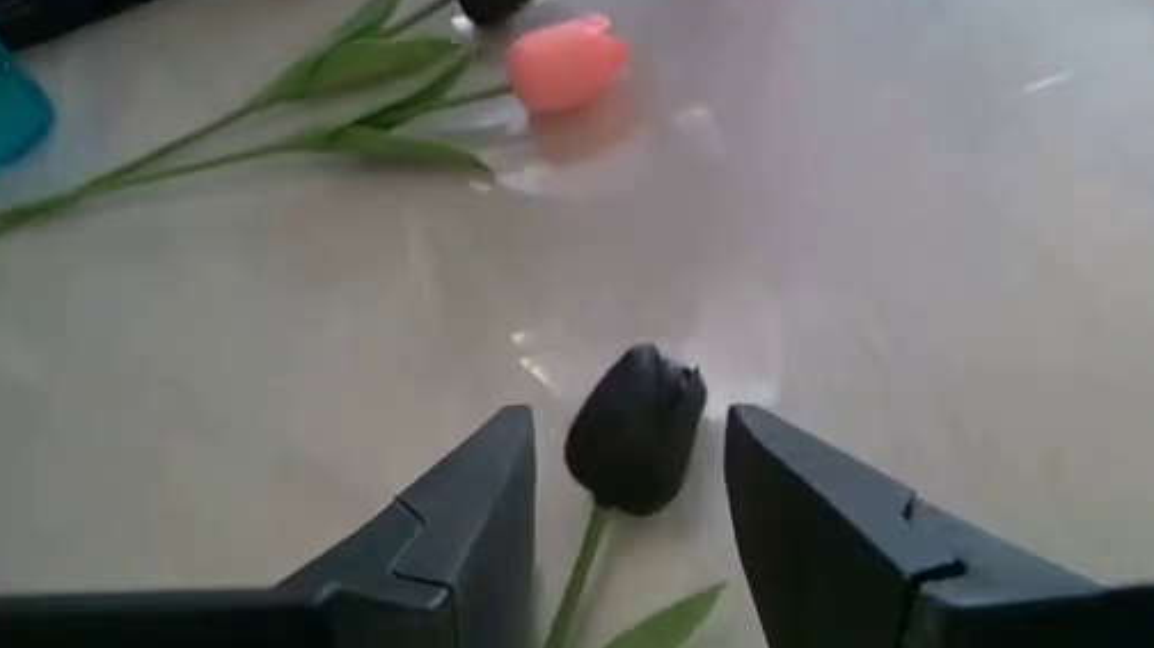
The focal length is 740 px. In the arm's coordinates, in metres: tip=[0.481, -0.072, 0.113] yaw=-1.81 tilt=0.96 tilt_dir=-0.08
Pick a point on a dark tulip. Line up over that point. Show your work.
Dark tulip: pixel (635, 427)
Spot straight below the gripper: (704, 595)
Error right in the picture ≈ -0.014 m
Error up in the picture ≈ 0.039 m
Picture right, in the arm's axes = (cos(yaw), sin(yaw)) = (cos(-1.81), sin(-1.81)) = (-0.237, -0.972)
Picture up, in the arm's axes = (-sin(yaw), cos(yaw)) = (0.972, -0.237)
Move = error right × picture right + error up × picture up = -0.014 × (-0.237, -0.972) + 0.039 × (0.972, -0.237) = (0.041, 0.004) m
Target = tip + move = (0.481, -0.072) + (0.041, 0.004) = (0.522, -0.068) m
Length of the move = √(0.041² + 0.004²) = 0.041 m
Lined up already (within 0.02 m)? 0.041 ≥ 0.02, so no
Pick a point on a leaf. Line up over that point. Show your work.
Leaf: pixel (635, 644)
Spot straight below the gripper: (704, 595)
Error right in the picture ≈ -0.019 m
Error up in the picture ≈ -0.012 m
Picture right, in the arm's axes = (cos(yaw), sin(yaw)) = (cos(-1.81), sin(-1.81)) = (-0.237, -0.972)
Picture up, in the arm's axes = (-sin(yaw), cos(yaw)) = (0.972, -0.237)
Move = error right × picture right + error up × picture up = -0.019 × (-0.237, -0.972) + (-0.012) × (0.972, -0.237) = (-0.007, 0.021) m
Target = tip + move = (0.481, -0.072) + (-0.007, 0.021) = (0.474, -0.051) m
Length of the move = √((-0.007)² + 0.021²) = 0.022 m
Lined up already (within 0.02 m)? 0.022 ≥ 0.02, so no
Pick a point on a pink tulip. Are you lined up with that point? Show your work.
Pink tulip: pixel (568, 56)
Spot straight below the gripper: (704, 595)
Error right in the picture ≈ -0.033 m
Error up in the picture ≈ 0.198 m
Picture right, in the arm's axes = (cos(yaw), sin(yaw)) = (cos(-1.81), sin(-1.81)) = (-0.237, -0.972)
Picture up, in the arm's axes = (-sin(yaw), cos(yaw)) = (0.972, -0.237)
Move = error right × picture right + error up × picture up = -0.033 × (-0.237, -0.972) + 0.198 × (0.972, -0.237) = (0.200, -0.015) m
Target = tip + move = (0.481, -0.072) + (0.200, -0.015) = (0.681, -0.087) m
Length of the move = √(0.200² + (-0.015)²) = 0.201 m
Lined up (within 0.02 m)? 0.201 ≥ 0.02, so no
